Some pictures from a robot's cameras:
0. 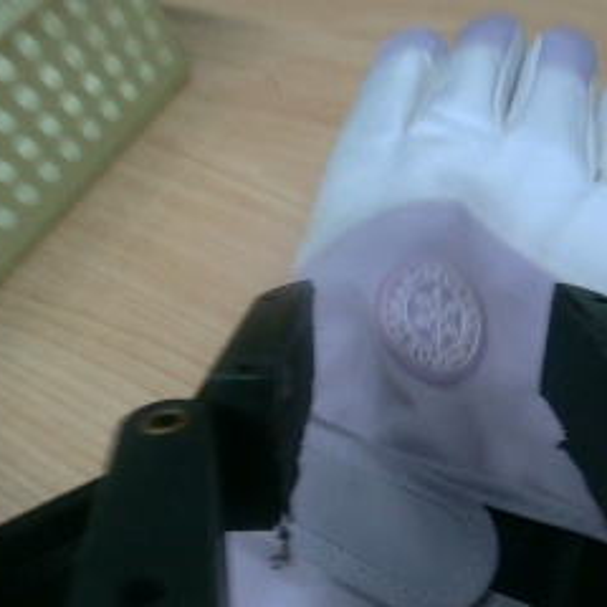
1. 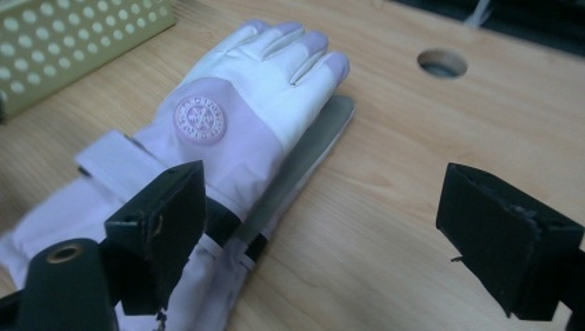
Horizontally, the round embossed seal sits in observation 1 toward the left.
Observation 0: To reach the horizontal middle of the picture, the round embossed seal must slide left.
